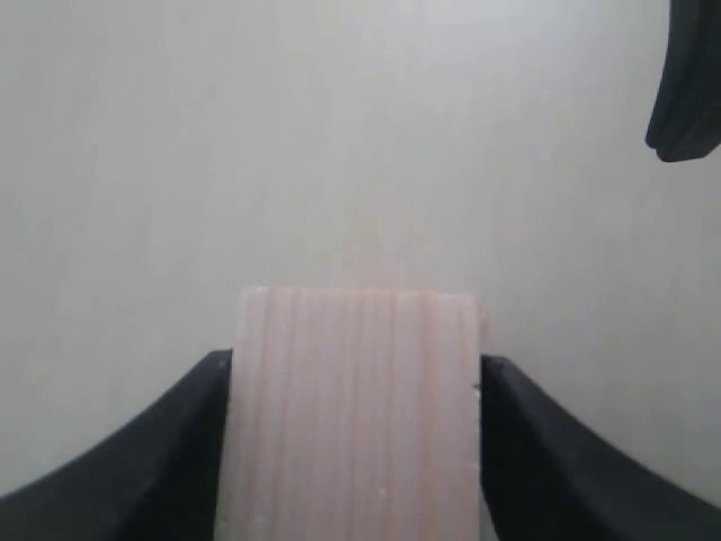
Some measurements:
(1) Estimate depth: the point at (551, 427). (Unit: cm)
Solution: ~9 cm
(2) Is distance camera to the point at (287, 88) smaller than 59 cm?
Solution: Yes
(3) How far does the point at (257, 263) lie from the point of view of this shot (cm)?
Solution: ~34 cm
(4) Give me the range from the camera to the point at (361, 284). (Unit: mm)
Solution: ~322 mm
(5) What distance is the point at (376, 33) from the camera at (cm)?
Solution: ~37 cm
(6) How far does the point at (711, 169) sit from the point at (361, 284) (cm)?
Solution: ~20 cm
